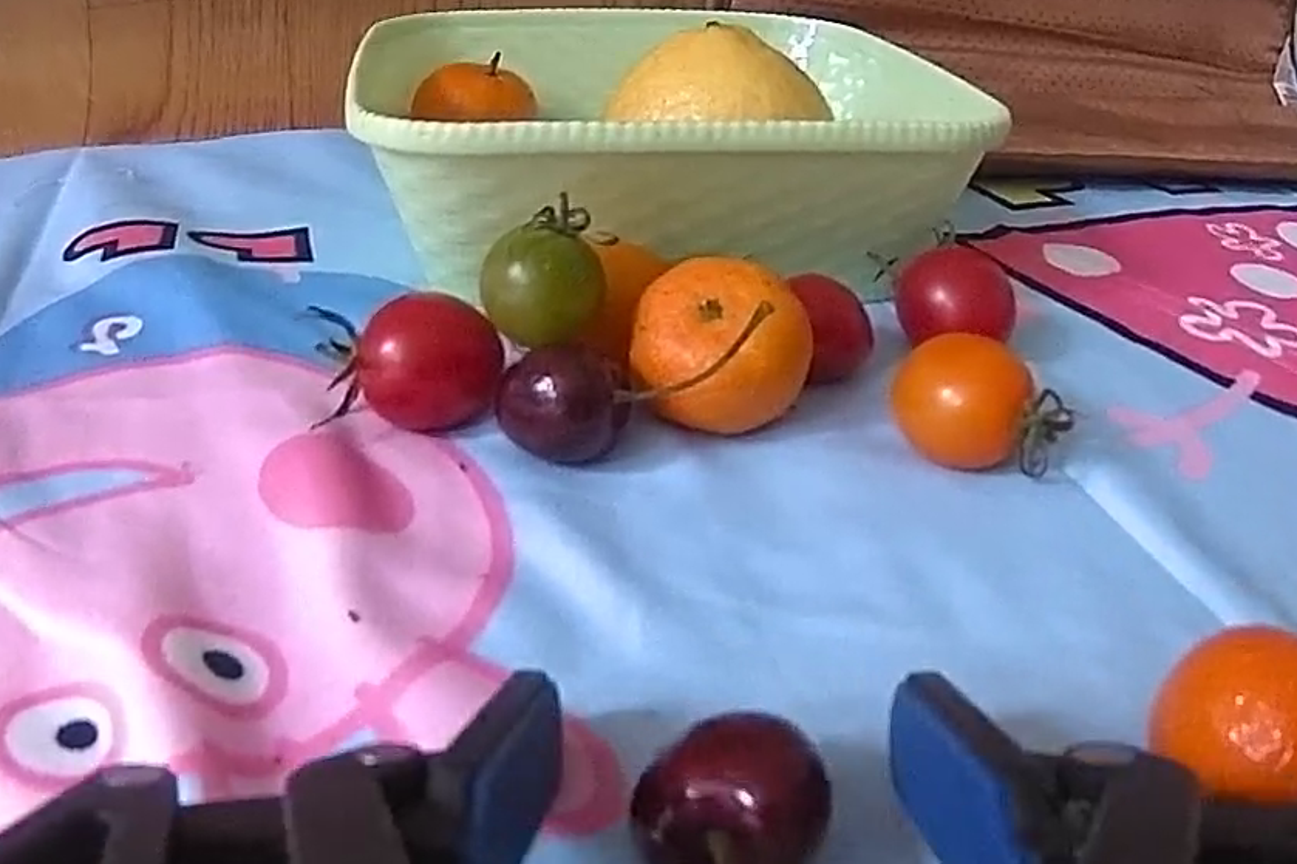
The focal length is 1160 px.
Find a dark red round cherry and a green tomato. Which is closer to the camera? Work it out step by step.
Dark red round cherry: pixel (744, 776), depth ~ 13.9 cm
Green tomato: pixel (538, 274), depth ~ 22.4 cm
Comparison: 13.9 < 22.4
Closer: dark red round cherry
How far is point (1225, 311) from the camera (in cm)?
32.7
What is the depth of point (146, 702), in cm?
15.4
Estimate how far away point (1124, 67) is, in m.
0.573
